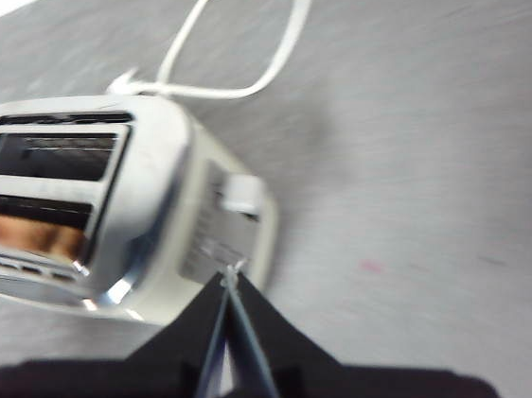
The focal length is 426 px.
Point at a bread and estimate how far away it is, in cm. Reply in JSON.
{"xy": [5, 230], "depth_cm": 28.3}
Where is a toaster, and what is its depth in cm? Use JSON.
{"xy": [107, 208], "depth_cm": 27.4}
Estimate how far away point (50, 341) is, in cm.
48.7
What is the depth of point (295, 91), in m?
0.47
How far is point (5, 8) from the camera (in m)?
0.80
